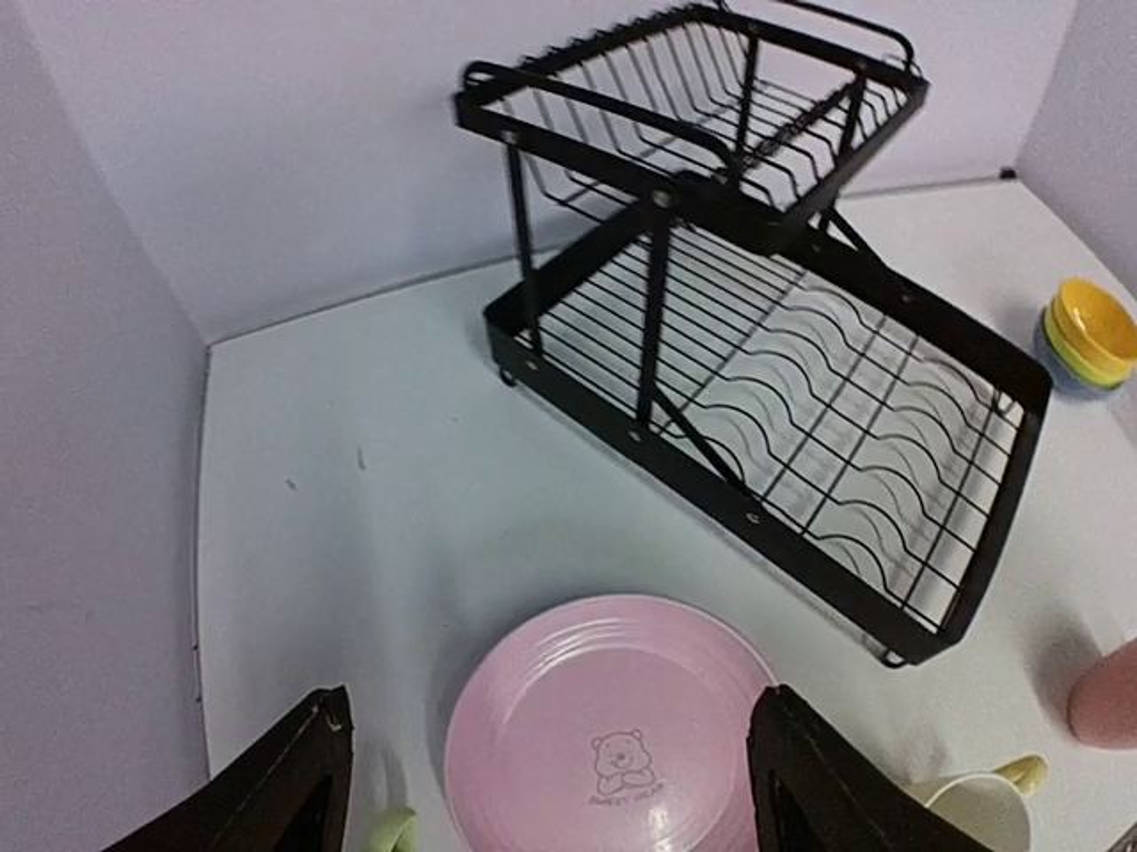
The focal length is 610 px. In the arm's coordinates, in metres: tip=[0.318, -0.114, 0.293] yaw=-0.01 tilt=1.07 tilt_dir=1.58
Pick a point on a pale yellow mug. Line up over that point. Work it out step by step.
Pale yellow mug: pixel (972, 810)
Spot straight below the gripper: (564, 776)
Gap right in the image ~ 0.230 m
Gap up in the image ~ -0.055 m
Image right, in the arm's axes = (cos(yaw), sin(yaw)) = (cos(-0.01), sin(-0.01)) = (1.000, -0.010)
Image up, in the arm's axes = (-sin(yaw), cos(yaw)) = (0.010, 1.000)
Move = gap right * image right + gap up * image up = 0.230 * (1.000, -0.010) + (-0.055) * (0.010, 1.000) = (0.229, -0.057) m
Target = tip + move = (0.318, -0.114) + (0.229, -0.057) = (0.547, -0.171) m
Length of the move = sqrt(0.229**2 + (-0.057)**2) = 0.236 m
Lined up before the move (within 0.02 m)? 0.236 >= 0.02, so no
